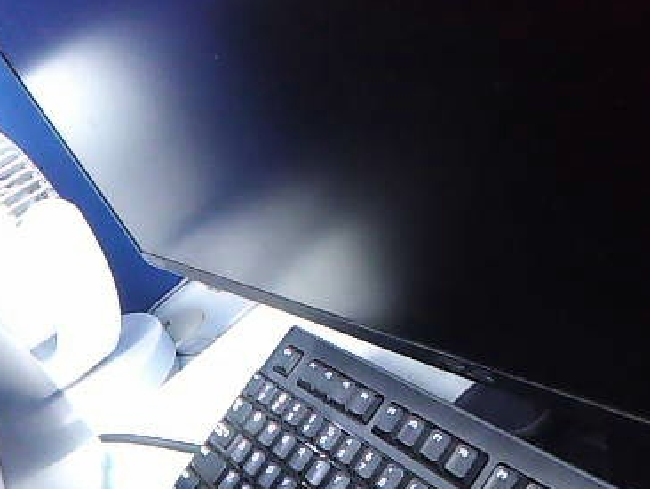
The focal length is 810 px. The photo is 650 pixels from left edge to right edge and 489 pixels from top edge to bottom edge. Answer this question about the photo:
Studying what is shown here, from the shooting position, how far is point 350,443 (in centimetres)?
45.0

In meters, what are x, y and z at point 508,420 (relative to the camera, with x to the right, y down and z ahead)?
(0.092, 0.088, 0.405)

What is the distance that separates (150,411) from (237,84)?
0.428 metres

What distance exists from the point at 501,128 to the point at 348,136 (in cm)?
6.4

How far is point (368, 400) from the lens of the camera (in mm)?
466

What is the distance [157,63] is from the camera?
325 millimetres

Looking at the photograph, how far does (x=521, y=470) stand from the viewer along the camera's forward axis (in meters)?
0.372

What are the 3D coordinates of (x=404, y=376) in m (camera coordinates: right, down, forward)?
(0.050, 0.084, 0.513)

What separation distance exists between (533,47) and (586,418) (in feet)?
0.444

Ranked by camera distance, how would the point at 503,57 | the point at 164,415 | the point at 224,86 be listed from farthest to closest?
the point at 164,415
the point at 224,86
the point at 503,57

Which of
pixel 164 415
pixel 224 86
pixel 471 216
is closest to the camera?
pixel 471 216

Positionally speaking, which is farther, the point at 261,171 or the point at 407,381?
the point at 407,381

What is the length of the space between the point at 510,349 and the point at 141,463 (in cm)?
39.5

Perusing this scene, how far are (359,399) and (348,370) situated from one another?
29 millimetres

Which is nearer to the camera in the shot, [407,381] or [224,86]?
[224,86]

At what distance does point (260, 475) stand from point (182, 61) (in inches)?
10.67

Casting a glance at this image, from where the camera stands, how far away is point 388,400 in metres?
0.459

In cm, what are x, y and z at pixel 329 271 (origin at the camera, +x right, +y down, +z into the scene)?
(0.2, 1.1, 33.6)

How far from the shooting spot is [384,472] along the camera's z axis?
0.420 meters

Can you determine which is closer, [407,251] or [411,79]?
[411,79]

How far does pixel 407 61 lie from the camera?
212 millimetres

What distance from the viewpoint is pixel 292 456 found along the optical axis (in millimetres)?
475

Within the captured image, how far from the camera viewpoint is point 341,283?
1.101 ft
